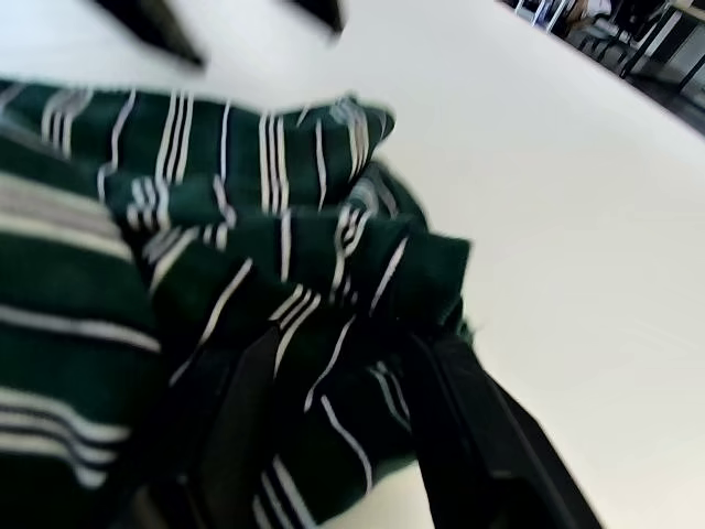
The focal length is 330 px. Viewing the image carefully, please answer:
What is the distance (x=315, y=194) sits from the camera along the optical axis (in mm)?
154

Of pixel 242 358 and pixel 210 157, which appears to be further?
pixel 210 157

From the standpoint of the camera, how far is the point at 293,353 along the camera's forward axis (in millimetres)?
94

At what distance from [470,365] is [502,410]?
11 mm

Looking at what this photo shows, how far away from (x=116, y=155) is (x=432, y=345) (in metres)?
0.154

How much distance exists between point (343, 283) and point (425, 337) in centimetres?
3.6

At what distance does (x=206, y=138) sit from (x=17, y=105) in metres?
0.072

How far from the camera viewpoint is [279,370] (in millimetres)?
90

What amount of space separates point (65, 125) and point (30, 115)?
0.040 feet

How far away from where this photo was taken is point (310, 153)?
163mm

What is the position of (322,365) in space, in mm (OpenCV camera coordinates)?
(-8, 23, 97)

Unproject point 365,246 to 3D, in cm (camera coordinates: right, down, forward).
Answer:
(0.5, -1.3, 10.5)

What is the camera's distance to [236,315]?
9.3 centimetres

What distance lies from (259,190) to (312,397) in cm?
9.6

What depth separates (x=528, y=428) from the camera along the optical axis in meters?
0.061

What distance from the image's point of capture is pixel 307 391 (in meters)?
0.093

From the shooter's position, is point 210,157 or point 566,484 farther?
point 210,157

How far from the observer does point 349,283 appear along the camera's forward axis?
104 mm

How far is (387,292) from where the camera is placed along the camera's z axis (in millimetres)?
101

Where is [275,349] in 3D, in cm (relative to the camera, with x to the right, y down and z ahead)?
(-1.9, 1.6, 8.7)

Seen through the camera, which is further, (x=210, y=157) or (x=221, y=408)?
(x=210, y=157)
